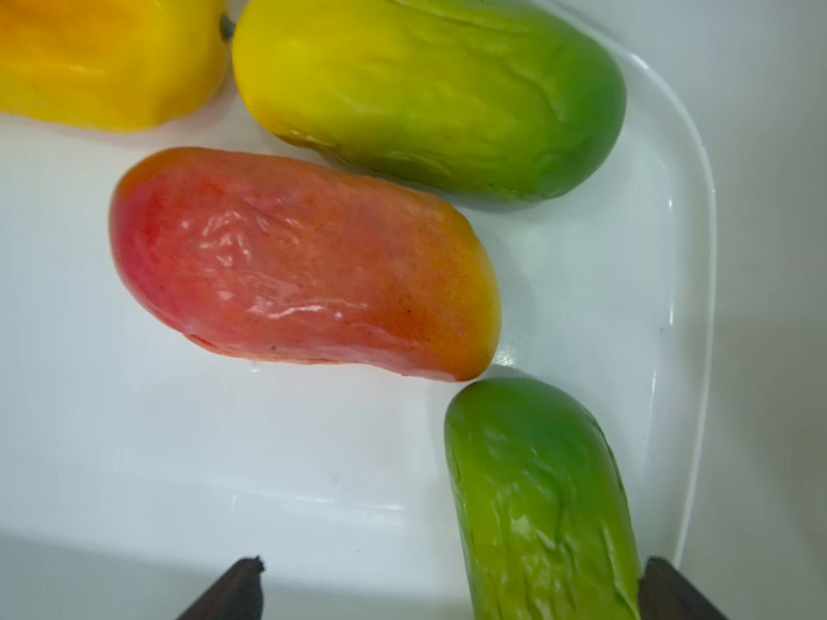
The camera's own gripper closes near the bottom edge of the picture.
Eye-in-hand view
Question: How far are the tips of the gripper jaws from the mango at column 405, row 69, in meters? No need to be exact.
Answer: The distance separating the mango at column 405, row 69 from the fingertips is 0.13 meters.

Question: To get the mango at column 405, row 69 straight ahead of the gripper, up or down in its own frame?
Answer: For pointing at the mango at column 405, row 69, the required vertical shift in the gripper's frame is up.

